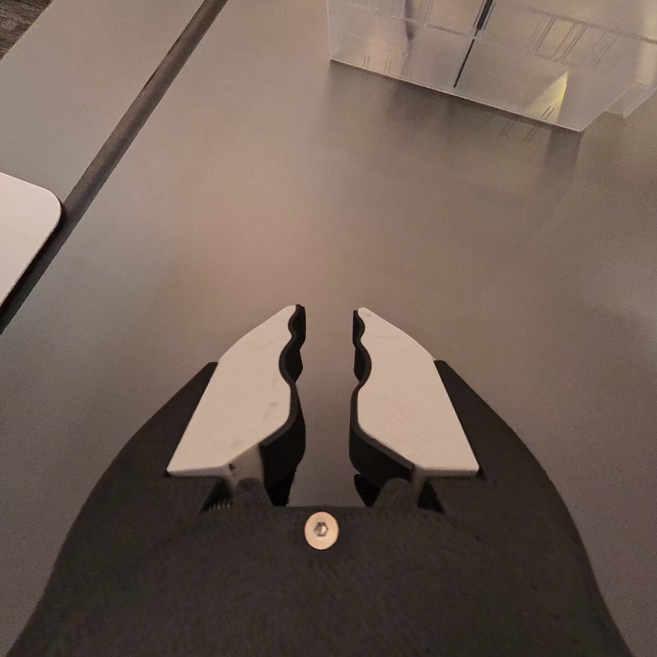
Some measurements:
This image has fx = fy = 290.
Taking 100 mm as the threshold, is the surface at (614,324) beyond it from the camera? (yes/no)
Yes

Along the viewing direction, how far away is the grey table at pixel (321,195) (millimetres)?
269 mm

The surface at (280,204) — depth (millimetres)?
266 mm

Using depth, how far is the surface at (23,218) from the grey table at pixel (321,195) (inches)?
10.4 in

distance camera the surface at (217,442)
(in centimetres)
6.9 cm

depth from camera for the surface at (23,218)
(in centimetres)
25.8 cm

